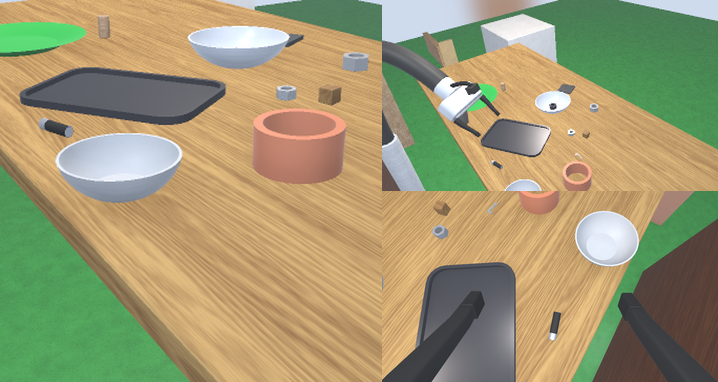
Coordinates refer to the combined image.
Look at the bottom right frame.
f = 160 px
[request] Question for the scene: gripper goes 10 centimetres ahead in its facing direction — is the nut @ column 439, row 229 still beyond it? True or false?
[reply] True.
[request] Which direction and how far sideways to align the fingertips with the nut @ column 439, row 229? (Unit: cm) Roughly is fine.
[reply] 25 left
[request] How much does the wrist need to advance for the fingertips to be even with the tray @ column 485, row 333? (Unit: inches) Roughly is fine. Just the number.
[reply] 4
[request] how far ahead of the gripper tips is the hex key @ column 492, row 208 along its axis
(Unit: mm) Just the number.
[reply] 321
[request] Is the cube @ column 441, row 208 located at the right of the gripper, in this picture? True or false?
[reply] False.
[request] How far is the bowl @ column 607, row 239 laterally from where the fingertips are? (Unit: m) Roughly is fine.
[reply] 0.12 right
